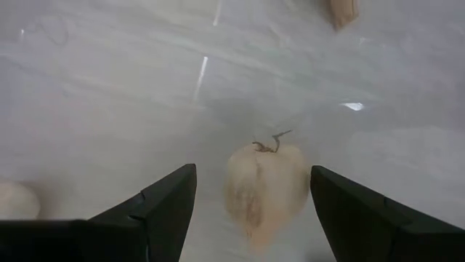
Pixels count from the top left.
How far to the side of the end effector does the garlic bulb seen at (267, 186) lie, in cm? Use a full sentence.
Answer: Compared with the fingertips, the garlic bulb seen at (267, 186) sits off to the side by 0.6 centimeters right.
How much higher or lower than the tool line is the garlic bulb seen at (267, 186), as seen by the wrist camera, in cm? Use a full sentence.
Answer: In the gripper frame, the vertical correction needed to align with the garlic bulb seen at (267, 186) is 0.8 centimeters down.
